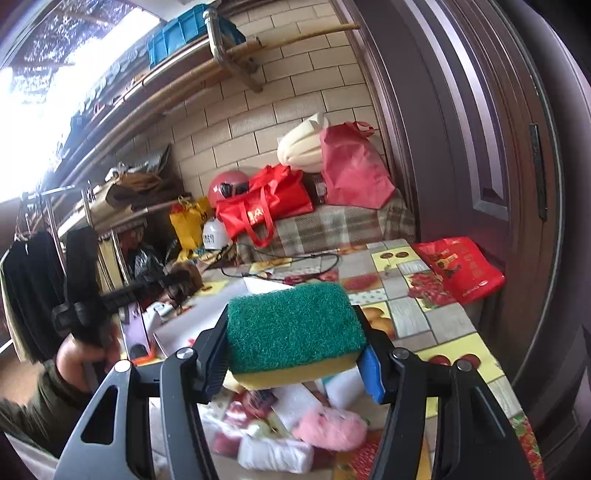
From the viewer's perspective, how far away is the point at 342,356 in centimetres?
8.6

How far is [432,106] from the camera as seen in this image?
586 millimetres

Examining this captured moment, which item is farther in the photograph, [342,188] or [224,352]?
[342,188]

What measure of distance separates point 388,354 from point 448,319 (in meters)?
0.33

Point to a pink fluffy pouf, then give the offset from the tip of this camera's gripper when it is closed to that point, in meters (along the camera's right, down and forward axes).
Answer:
[331, 428], offset (0.035, 0.137, 0.040)

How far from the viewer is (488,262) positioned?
1.691ft

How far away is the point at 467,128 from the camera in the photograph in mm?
473

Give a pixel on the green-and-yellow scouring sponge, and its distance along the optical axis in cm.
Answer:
[291, 329], 9.5 cm

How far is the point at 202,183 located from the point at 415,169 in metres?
1.13

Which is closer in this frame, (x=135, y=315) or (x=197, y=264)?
(x=135, y=315)

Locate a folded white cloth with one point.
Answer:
(273, 456)

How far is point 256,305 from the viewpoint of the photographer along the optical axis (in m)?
0.10

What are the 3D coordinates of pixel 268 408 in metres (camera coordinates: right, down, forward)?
(-0.034, 0.215, 0.255)

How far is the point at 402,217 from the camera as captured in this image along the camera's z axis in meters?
0.74

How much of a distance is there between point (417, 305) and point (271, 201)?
0.64 meters

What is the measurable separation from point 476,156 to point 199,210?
1.23 meters

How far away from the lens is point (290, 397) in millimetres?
248

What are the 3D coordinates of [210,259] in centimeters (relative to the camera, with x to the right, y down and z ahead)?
(-40.2, 4.2, 105.4)

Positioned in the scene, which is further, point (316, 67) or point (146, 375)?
point (316, 67)

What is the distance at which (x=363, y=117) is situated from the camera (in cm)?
97.0
